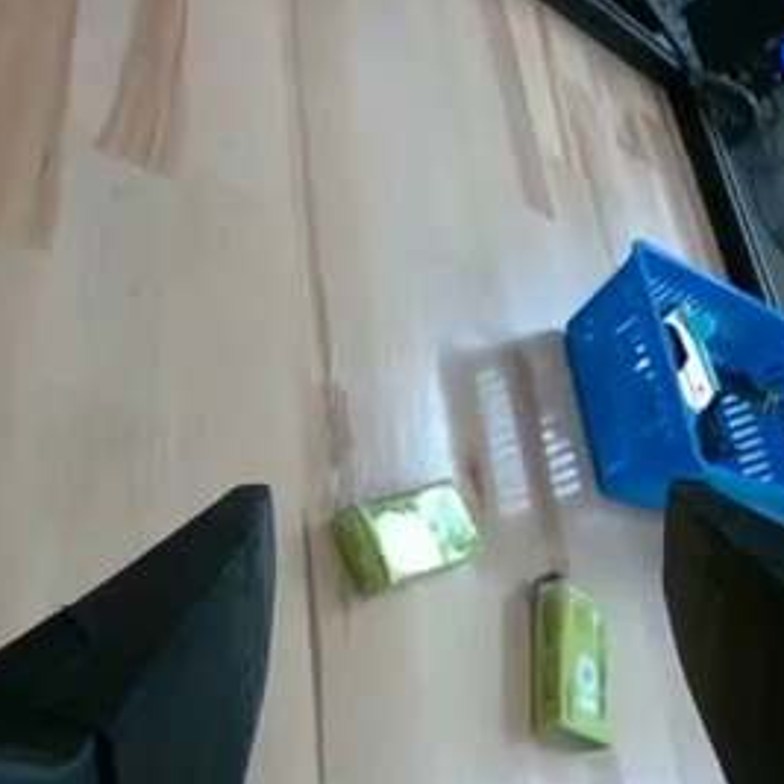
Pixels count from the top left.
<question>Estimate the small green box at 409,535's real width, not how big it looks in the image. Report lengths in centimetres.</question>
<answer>~2.6cm</answer>
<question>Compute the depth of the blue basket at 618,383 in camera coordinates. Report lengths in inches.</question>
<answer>~16.9in</answer>
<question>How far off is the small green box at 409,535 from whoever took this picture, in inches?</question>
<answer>~12.3in</answer>
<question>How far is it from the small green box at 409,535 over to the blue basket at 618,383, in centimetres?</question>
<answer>~15.6cm</answer>
